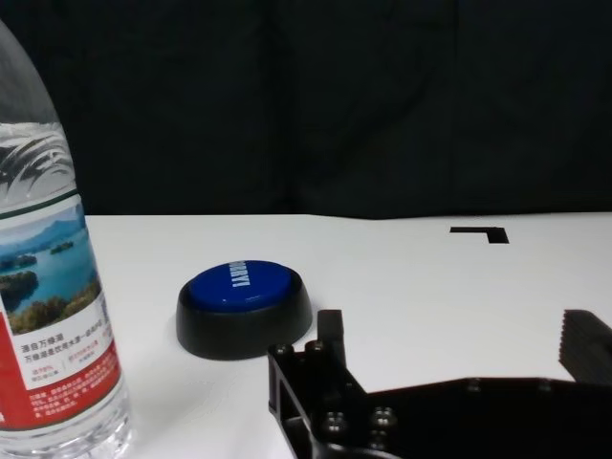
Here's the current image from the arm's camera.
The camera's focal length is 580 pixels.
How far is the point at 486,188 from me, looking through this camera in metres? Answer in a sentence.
Measured from the camera, the point at 486,188 is 0.541 m away.
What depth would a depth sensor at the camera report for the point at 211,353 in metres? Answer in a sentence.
The point at 211,353 lies at roughly 0.343 m from the camera.
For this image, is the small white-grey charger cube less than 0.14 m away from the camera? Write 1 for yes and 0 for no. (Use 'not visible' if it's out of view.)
not visible
